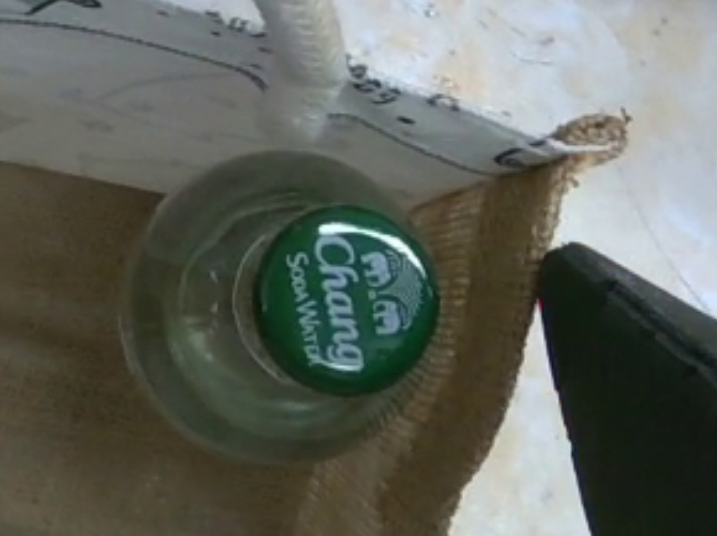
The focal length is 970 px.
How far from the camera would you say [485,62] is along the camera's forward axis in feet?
1.06

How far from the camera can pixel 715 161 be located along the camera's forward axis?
0.34m

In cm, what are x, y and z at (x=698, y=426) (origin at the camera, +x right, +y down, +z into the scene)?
(3.3, 1.5, 10.2)

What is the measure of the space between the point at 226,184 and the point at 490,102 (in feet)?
0.51

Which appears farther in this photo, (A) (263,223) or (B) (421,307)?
(A) (263,223)

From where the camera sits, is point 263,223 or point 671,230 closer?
point 263,223

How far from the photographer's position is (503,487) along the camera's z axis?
0.32 m

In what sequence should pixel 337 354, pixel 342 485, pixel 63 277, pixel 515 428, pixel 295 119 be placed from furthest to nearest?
pixel 515 428
pixel 63 277
pixel 342 485
pixel 295 119
pixel 337 354

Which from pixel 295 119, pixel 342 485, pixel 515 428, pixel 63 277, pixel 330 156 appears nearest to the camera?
pixel 295 119

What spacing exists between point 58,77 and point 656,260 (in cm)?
21.5

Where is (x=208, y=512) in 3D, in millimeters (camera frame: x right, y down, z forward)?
(-45, 72, 292)

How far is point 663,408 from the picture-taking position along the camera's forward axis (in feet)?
0.36

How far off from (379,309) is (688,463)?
4.7cm

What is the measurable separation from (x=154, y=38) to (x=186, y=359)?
6.0 cm

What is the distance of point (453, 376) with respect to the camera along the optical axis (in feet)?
0.57

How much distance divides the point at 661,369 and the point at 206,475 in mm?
205

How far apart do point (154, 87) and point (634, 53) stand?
0.656ft

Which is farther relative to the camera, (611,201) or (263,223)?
(611,201)

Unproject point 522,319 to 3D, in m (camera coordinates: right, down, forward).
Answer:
(0.025, 0.008, 0.158)

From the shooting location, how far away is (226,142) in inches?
8.99

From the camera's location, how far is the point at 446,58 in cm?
32.1

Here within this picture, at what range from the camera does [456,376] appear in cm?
17.4

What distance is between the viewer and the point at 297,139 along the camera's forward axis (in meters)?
0.17
